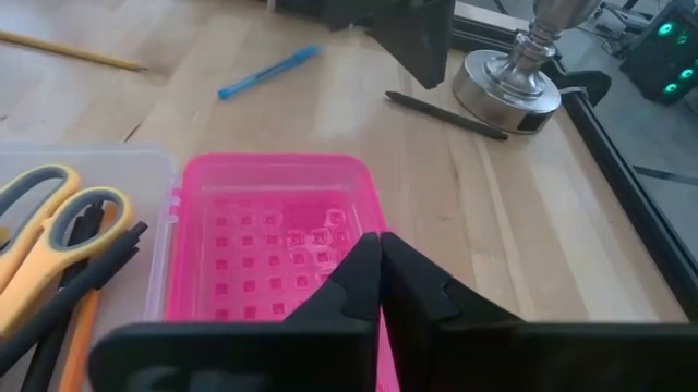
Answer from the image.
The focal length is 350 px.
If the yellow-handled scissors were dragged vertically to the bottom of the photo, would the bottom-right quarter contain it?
No.
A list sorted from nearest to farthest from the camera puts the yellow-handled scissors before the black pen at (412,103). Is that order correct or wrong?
Correct.
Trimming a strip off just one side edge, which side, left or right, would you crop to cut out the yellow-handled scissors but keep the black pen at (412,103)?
Left.
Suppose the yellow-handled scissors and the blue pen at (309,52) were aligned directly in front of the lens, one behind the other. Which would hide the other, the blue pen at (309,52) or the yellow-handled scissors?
The yellow-handled scissors.
